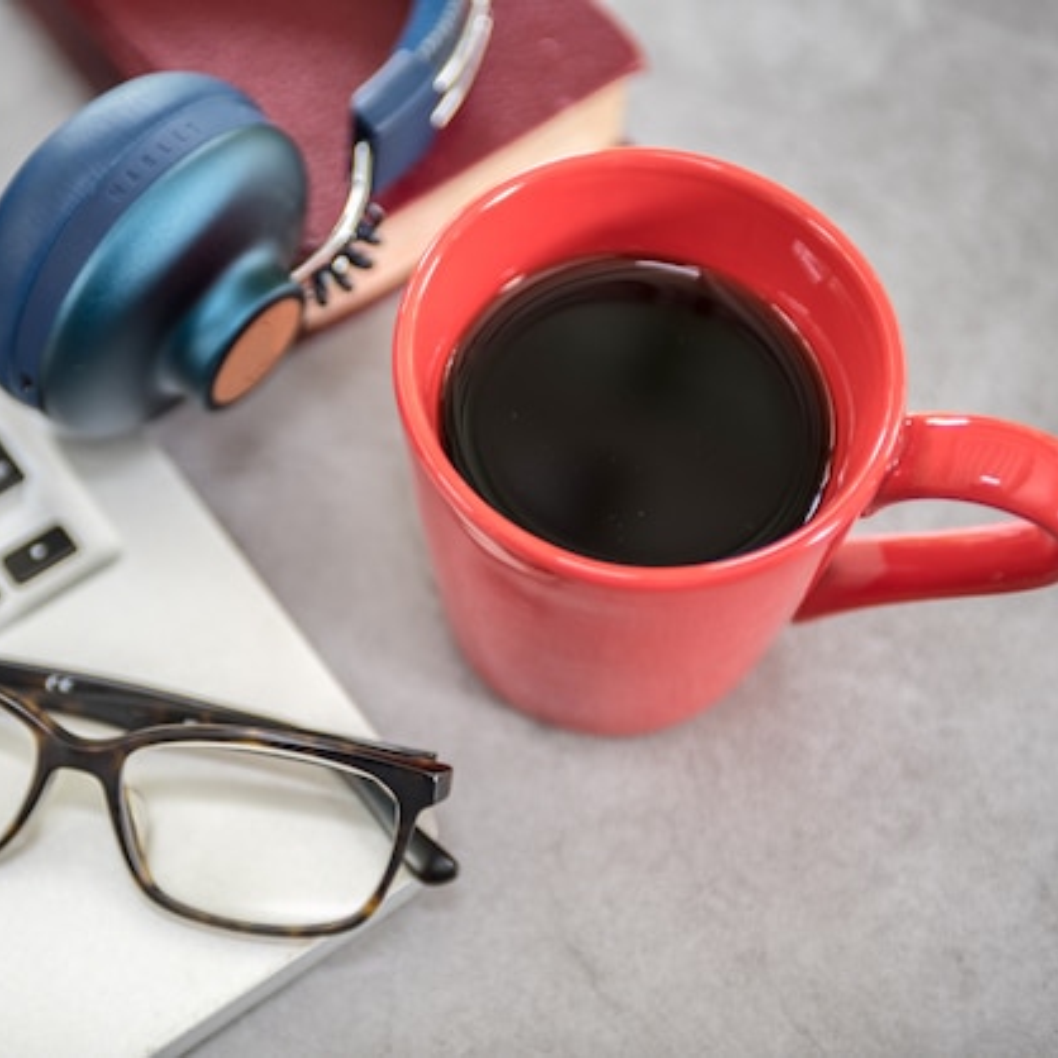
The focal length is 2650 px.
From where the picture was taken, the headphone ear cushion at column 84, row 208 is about 500 mm away.
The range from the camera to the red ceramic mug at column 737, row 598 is 475 mm.
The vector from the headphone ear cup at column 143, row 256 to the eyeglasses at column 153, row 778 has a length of 107 mm.
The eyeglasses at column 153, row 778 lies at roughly 534 mm from the camera.
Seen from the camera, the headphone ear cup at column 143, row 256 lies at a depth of 504 mm.
